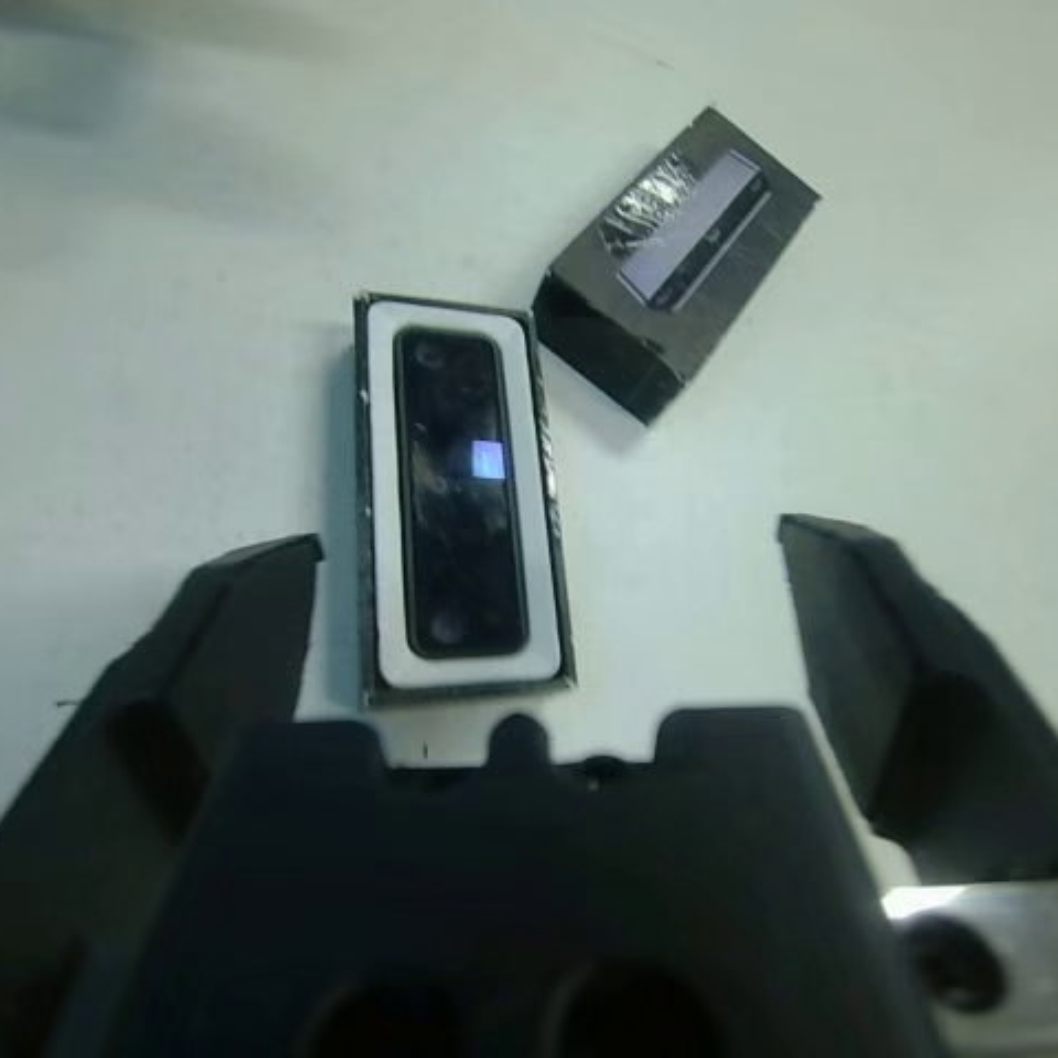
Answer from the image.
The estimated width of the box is 45 mm.
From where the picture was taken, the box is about 144 mm away.
